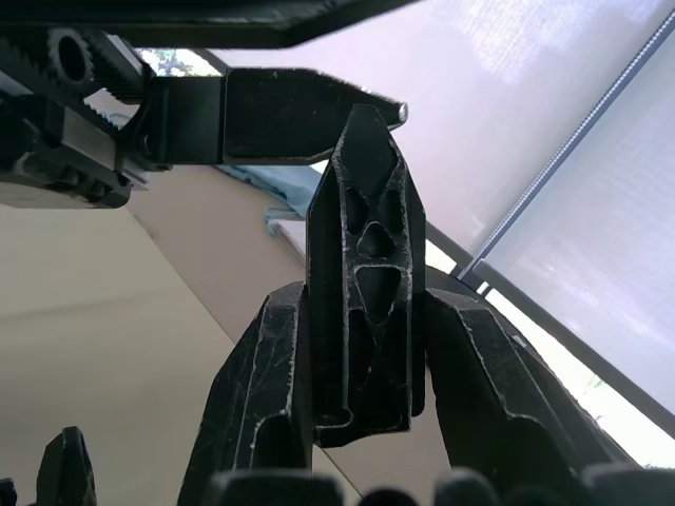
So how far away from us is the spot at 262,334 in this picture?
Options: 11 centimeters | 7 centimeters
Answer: 7 centimeters
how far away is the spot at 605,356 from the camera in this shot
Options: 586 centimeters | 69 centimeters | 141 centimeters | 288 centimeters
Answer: 69 centimeters
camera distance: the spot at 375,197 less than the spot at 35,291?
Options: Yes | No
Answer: Yes
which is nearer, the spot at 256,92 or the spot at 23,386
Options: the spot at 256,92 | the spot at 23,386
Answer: the spot at 256,92
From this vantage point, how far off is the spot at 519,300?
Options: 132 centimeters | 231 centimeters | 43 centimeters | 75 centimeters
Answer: 75 centimeters
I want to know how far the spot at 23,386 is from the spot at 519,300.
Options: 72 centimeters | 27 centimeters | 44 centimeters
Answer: 72 centimeters
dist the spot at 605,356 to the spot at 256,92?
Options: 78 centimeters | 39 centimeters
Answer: 78 centimeters
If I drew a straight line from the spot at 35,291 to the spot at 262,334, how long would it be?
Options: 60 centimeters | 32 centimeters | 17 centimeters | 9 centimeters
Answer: 32 centimeters
